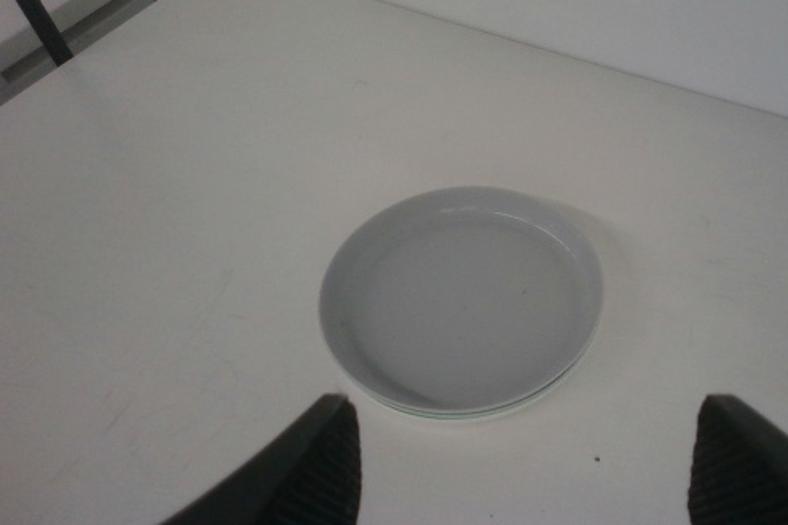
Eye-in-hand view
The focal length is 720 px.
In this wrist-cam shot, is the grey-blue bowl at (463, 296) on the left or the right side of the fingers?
Left for the grey-blue bowl at (463, 296).
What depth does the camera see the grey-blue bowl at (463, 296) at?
That's 504 mm.
